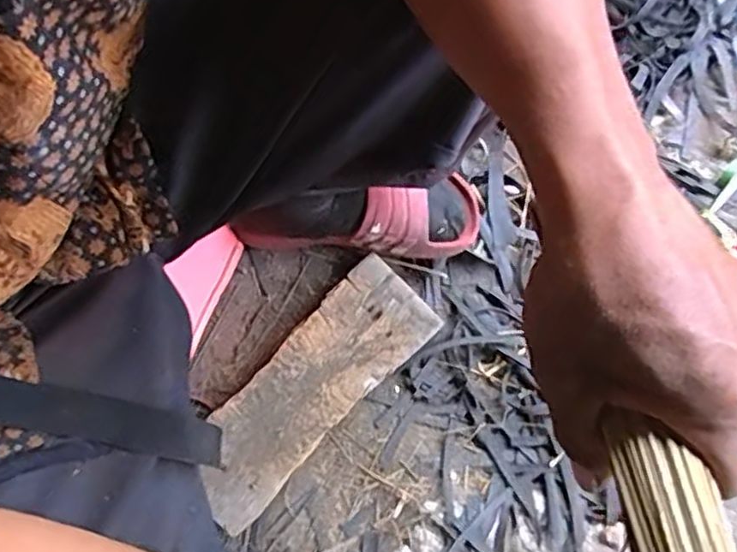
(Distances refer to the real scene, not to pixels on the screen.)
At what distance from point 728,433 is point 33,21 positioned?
299 mm

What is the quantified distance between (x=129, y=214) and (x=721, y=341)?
357mm

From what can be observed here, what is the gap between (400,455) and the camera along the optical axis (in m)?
0.734

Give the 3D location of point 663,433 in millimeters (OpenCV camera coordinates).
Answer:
(111, 59, 253)

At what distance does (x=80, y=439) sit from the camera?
1.582ft

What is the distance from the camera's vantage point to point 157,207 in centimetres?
46.2

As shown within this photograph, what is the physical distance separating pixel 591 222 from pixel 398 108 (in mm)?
196

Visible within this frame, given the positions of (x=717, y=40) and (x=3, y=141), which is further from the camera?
(x=717, y=40)

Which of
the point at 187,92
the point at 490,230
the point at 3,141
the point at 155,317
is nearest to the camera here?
the point at 3,141

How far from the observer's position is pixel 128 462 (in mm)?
489

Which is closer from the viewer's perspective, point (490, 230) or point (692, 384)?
point (692, 384)

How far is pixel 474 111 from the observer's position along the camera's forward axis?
0.383 m

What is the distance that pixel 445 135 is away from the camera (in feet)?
1.309

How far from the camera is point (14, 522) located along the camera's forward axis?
389 millimetres

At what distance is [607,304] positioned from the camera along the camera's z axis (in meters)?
0.244

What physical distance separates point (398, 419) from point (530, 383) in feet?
0.486

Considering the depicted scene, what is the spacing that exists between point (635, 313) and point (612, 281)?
14 millimetres

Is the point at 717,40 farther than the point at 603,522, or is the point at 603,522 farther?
the point at 717,40

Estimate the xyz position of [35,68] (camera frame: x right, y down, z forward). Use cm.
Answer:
(-13.3, -8.3, 27.5)

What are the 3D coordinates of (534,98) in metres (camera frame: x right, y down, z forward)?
(0.062, -0.066, 0.252)

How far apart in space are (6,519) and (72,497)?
0.083 meters

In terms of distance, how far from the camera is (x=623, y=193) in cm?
24.3

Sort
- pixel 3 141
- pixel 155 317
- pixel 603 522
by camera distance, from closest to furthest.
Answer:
pixel 3 141 < pixel 155 317 < pixel 603 522
